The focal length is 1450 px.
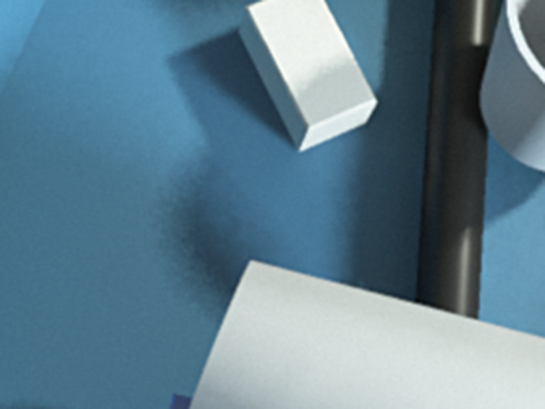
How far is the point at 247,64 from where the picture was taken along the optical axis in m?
0.60

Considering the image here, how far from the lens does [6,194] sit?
1.901ft

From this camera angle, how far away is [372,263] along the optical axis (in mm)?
589

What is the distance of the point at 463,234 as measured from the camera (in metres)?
0.57

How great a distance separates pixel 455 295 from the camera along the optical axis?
0.56 meters

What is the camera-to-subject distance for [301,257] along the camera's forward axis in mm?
586
